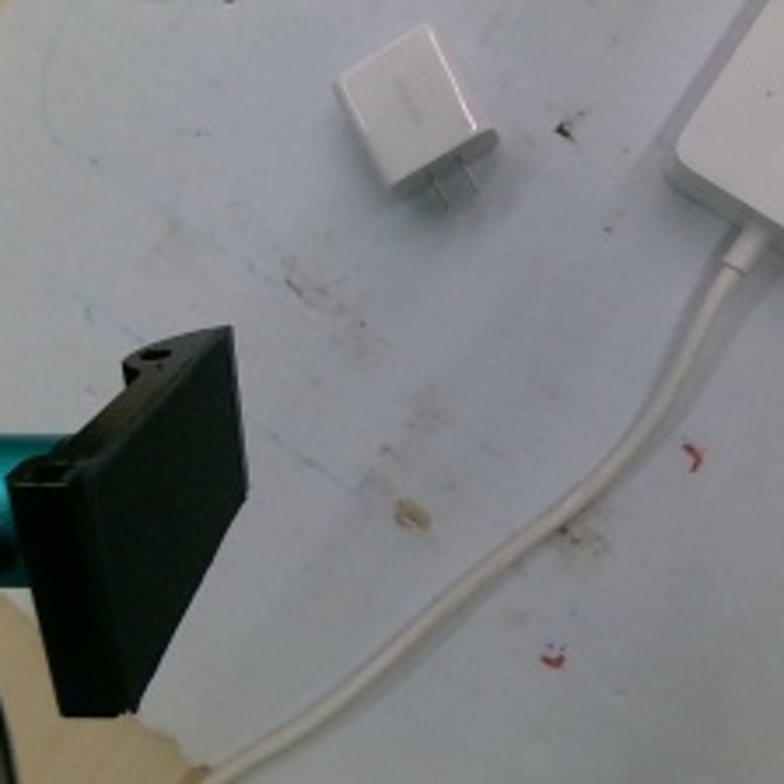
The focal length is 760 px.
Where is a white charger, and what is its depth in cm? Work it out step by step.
Location: (425, 127)
Endpoints: (377, 55), (446, 169)
Span in the image = sqrt((446 - 377)^2 + (169 - 55)^2) = 133 px
Actual span ≈ 5.0 cm
Depth = focal length * actual span / span in the image = 760 * 5.0 / 133 = 28.6 cm
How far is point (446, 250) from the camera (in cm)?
30.6
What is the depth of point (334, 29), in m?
0.313
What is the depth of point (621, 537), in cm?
29.5
